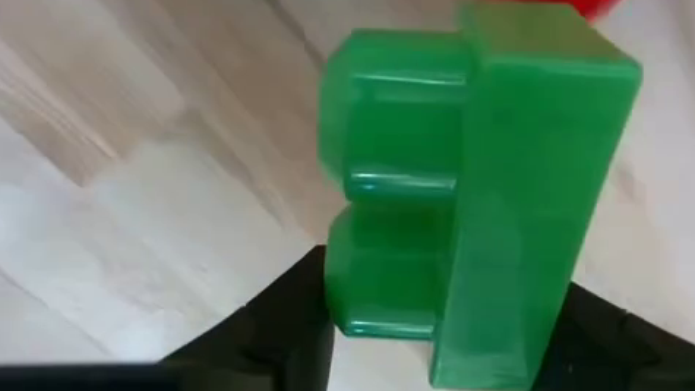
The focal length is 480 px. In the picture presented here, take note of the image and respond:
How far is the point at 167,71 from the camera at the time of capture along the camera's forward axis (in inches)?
4.77

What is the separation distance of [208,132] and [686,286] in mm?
156

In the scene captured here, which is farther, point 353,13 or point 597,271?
point 597,271

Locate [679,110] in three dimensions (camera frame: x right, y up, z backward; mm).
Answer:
(89, 23, -120)

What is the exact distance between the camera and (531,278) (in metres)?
0.068

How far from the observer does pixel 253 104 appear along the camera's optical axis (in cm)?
12.4

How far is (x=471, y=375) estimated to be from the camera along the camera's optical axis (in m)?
0.081

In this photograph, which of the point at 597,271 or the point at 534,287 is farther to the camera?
the point at 597,271

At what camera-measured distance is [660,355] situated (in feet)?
0.193

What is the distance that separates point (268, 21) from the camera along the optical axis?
0.375ft

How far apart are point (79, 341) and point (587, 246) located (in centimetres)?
17.1

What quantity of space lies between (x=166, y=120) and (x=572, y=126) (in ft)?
0.343

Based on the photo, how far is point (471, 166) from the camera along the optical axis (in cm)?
6.0

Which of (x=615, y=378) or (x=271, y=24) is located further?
(x=271, y=24)

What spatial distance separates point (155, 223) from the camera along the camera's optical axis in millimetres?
143

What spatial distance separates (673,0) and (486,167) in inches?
3.48

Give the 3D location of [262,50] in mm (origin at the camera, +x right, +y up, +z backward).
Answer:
(-21, 36, -118)

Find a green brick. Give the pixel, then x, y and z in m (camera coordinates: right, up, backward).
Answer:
[477,186], at (0.017, 0.001, -0.061)
